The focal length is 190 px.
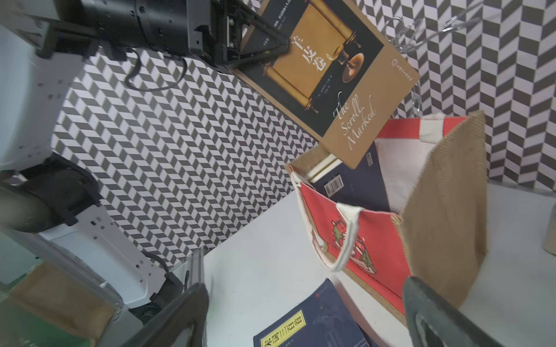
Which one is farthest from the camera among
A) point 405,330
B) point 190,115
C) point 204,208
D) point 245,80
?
point 204,208

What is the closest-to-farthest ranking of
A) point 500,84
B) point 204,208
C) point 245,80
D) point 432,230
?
point 432,230
point 245,80
point 500,84
point 204,208

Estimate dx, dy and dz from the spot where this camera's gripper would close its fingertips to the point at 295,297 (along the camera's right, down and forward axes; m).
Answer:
(0.012, 0.186, 0.324)

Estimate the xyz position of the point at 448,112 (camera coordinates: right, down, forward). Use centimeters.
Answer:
(39.1, -15.6, 47.8)

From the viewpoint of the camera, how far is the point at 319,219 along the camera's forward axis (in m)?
0.340

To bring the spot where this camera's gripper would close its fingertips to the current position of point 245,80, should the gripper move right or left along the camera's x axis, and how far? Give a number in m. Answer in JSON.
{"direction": "left", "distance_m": 0.057}

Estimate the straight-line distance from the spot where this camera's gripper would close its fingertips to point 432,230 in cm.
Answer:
19.5

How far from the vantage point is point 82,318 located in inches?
22.61

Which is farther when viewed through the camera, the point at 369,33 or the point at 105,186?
the point at 105,186

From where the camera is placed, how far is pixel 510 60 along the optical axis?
347mm

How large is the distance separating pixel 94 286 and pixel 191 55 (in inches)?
30.53

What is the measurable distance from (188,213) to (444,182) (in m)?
0.715

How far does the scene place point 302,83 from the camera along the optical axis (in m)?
0.263

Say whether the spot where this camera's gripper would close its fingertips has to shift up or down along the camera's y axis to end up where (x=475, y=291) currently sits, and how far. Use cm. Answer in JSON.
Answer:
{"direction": "down", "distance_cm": 11.4}

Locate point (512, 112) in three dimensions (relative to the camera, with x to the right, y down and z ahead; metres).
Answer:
(0.435, -0.124, 0.380)

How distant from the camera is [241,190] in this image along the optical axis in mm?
739

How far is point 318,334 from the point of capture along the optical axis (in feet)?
1.072

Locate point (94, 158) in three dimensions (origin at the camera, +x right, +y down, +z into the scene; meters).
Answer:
(-0.546, -0.056, 0.543)

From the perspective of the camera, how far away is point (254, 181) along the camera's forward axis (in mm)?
749

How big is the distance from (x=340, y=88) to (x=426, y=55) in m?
0.347

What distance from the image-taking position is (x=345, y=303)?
1.210 feet

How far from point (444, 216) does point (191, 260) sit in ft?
2.400

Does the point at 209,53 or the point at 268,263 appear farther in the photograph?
the point at 268,263

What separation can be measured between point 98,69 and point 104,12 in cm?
41.3

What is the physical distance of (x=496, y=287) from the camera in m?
0.300

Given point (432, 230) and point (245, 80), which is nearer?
point (432, 230)

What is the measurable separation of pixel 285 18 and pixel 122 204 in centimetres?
67.6
